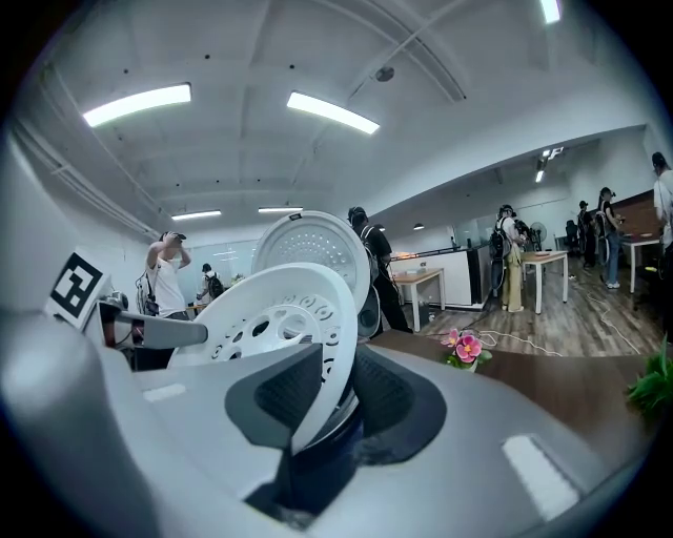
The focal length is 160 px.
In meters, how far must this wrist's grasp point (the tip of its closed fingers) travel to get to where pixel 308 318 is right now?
0.048

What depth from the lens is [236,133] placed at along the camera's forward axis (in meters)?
2.061

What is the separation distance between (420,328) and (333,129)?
3.728 meters

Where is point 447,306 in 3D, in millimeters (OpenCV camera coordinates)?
(1849, 694, 2391)

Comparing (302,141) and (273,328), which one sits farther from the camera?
(302,141)

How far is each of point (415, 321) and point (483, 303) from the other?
125.3 cm

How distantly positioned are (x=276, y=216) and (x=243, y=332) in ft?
18.301

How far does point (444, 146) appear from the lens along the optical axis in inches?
76.72

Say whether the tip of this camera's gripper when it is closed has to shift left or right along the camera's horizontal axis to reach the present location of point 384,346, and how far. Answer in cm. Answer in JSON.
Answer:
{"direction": "right", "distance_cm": 18.5}

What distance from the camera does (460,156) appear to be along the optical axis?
5.926 ft

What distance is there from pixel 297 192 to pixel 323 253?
513.6 centimetres

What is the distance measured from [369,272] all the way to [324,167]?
4321mm

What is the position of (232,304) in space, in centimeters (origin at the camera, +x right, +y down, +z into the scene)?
(-13.6, 4.9, 17.8)

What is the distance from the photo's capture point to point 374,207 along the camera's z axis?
11.549 feet

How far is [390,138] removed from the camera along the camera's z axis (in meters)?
2.652

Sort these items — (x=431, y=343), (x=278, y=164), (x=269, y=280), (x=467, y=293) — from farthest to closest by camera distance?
(x=278, y=164), (x=467, y=293), (x=431, y=343), (x=269, y=280)

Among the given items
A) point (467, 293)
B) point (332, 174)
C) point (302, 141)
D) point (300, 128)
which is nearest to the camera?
point (467, 293)

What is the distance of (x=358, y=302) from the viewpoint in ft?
0.962

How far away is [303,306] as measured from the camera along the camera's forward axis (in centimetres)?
15.6

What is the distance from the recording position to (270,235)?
33.8 centimetres

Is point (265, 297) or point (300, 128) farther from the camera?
point (300, 128)

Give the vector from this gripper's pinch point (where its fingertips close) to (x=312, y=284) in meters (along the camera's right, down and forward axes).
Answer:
(-0.020, -0.035, 0.049)

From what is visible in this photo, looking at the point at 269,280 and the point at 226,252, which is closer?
the point at 269,280

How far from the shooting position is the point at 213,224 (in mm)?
4096

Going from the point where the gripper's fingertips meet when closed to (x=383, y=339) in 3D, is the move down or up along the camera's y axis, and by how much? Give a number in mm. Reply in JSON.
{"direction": "down", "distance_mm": 269}

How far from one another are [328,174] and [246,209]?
9.332ft

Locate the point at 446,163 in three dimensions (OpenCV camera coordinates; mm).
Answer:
(1717, -1658, 2016)
